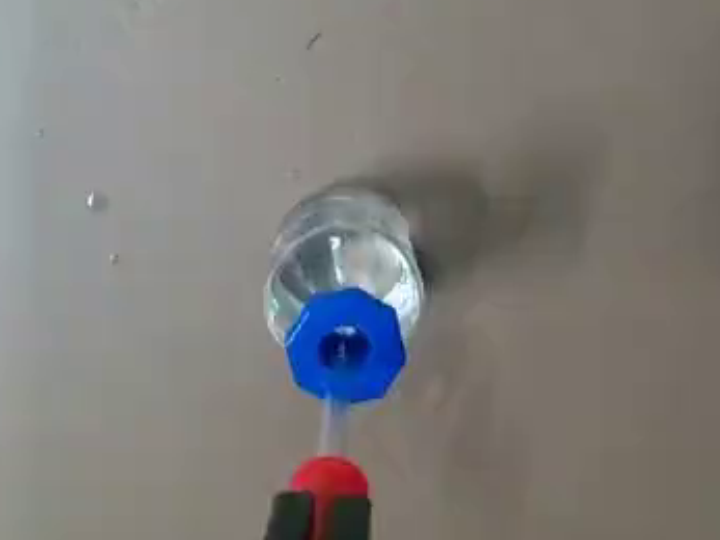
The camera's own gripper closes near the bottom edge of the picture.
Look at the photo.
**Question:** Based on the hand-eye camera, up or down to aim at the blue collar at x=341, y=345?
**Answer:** up

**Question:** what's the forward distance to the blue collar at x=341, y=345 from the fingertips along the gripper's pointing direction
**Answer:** 3.7 inches

